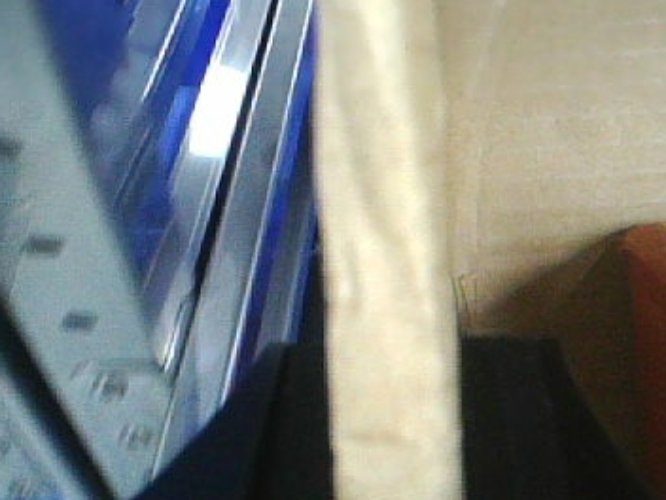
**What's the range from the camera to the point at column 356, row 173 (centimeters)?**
About 7.2 cm.

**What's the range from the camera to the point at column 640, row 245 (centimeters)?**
About 23.6 cm.

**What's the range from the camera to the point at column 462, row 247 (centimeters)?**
About 25.4 cm.

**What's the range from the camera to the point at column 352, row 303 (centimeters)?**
About 7.4 cm.

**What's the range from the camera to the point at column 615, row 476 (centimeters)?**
About 8.3 cm.

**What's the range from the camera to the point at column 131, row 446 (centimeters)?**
About 41.8 cm.

